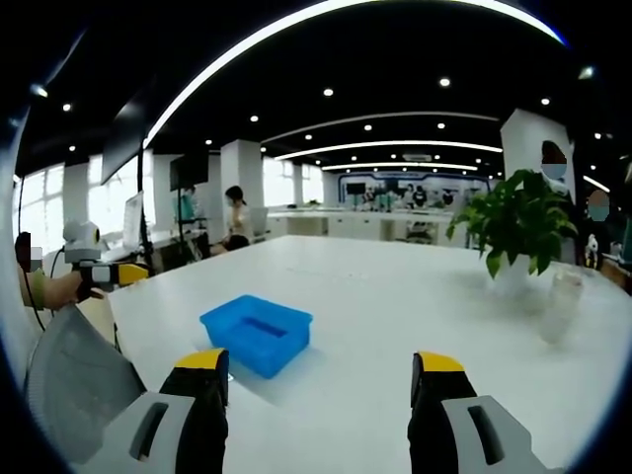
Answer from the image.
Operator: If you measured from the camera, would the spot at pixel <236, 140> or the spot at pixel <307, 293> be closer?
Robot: The spot at pixel <307, 293>.
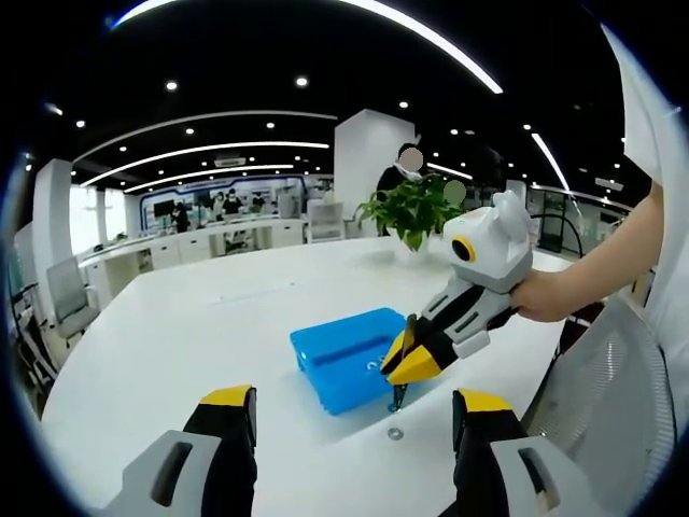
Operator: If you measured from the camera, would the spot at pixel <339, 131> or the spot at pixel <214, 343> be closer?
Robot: The spot at pixel <214, 343>.
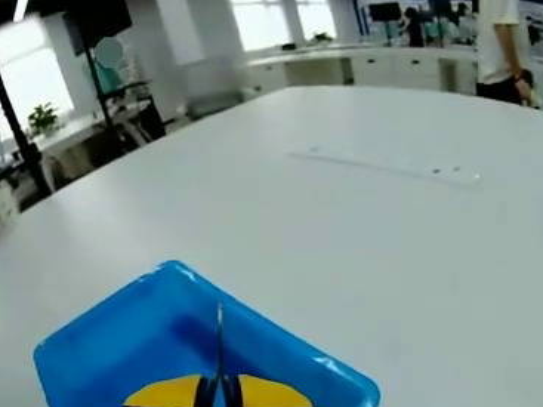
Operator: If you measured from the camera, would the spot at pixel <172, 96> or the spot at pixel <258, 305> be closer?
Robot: The spot at pixel <258, 305>.
